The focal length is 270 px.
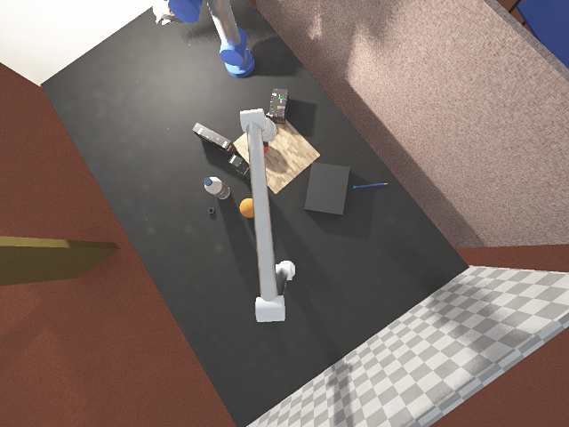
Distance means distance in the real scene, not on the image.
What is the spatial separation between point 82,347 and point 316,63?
2.34 meters

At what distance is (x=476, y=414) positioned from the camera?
5.113 ft

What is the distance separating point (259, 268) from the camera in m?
0.64

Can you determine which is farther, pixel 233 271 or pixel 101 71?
pixel 101 71

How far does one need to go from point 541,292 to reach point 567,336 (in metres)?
1.46

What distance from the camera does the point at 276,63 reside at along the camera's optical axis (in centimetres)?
126.3

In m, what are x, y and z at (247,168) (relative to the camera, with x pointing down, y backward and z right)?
(-0.183, -1.110, -0.150)

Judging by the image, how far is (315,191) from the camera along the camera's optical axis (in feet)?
3.65

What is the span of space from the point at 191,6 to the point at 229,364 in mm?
1300

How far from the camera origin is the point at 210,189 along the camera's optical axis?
105.5 cm

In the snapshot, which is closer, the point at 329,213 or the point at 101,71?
the point at 329,213

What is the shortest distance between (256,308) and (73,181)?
2114 millimetres

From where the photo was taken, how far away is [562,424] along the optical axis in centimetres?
151.2

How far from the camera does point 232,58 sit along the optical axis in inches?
45.56

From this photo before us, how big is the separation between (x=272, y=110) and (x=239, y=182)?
337 mm

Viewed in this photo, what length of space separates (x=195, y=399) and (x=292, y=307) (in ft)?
3.83

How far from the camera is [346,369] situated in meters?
0.94

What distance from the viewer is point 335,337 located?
1.06m

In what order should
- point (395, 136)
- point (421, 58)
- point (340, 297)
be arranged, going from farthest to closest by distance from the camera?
point (395, 136) → point (340, 297) → point (421, 58)

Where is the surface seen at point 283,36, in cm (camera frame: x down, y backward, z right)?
(-110.1, -169.2, -0.8)

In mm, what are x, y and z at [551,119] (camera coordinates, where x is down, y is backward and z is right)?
(-219, -637, 624)

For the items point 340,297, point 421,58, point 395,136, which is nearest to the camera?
point 421,58

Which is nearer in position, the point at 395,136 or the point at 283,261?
the point at 283,261
